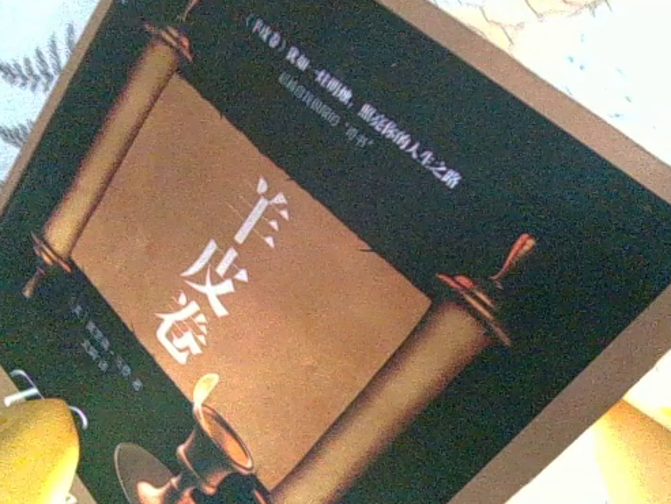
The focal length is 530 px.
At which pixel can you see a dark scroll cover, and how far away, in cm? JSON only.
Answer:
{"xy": [297, 249], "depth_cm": 11.2}

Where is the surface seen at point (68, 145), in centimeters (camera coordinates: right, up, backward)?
(-7.3, 2.9, -14.1)

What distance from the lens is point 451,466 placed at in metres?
0.102

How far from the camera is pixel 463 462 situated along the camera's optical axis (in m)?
0.101

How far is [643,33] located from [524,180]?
1.65 inches

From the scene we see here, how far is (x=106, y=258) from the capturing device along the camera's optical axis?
0.446 feet

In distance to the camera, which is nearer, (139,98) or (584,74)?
(584,74)

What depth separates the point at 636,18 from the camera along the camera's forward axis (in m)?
0.102

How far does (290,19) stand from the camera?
110 millimetres

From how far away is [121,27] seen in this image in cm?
13.2

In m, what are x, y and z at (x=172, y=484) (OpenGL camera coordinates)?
(-0.040, -0.056, -0.131)

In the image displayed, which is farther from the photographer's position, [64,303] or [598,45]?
[64,303]

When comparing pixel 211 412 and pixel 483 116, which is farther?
pixel 211 412

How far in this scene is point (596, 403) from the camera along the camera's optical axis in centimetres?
9.1

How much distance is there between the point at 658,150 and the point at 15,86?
177mm

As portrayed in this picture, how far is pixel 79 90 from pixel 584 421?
14.1 cm

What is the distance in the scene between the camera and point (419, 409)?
0.104 meters

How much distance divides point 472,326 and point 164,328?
0.241ft
